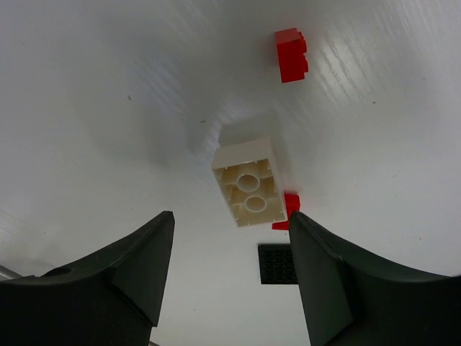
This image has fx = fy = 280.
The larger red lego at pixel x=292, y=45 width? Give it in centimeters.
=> 1.1
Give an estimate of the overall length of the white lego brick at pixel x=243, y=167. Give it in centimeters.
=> 4.8
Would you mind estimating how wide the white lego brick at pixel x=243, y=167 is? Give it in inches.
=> 1.3
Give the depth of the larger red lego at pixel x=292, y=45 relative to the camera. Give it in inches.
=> 4.3
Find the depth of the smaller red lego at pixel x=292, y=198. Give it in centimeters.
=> 18.1
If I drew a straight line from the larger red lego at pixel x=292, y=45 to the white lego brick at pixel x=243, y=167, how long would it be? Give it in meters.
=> 0.064
